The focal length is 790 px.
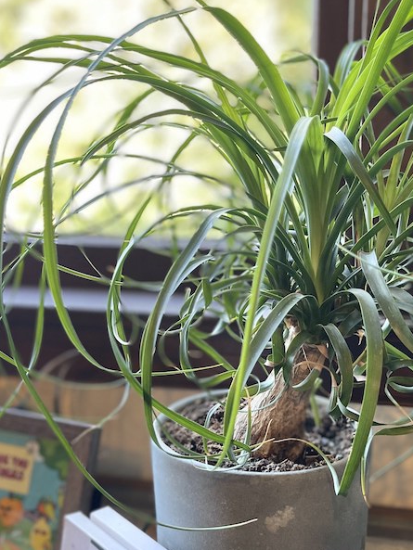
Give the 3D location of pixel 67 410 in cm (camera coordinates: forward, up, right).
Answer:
(98, -17, -17)

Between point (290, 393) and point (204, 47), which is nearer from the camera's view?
point (290, 393)

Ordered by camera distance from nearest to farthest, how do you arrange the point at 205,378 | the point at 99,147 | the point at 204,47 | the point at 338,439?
the point at 99,147, the point at 338,439, the point at 205,378, the point at 204,47

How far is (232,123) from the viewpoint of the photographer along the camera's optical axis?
57 centimetres

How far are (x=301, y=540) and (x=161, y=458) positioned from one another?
0.42 ft

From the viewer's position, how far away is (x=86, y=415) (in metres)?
0.97

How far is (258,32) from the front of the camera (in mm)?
1074

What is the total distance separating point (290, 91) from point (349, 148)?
0.69ft

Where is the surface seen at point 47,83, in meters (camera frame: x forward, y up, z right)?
(0.56, 0.13, -0.11)

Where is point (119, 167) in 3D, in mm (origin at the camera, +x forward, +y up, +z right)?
(1143, 153, -124)

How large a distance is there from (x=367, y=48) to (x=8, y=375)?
0.61 m

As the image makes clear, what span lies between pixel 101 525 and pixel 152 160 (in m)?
0.32

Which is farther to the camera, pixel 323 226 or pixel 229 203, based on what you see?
pixel 229 203

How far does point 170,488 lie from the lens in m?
0.62

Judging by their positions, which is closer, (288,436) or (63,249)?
(288,436)

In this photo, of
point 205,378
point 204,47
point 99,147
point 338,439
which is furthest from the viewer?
point 204,47

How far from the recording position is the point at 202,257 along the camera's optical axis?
58cm

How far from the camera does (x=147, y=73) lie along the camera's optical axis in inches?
22.5

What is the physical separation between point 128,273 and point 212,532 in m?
0.49

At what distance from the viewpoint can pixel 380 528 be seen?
84 centimetres

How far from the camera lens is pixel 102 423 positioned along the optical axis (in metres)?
0.77

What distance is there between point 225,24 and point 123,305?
15.8 inches

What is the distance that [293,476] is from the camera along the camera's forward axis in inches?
22.9
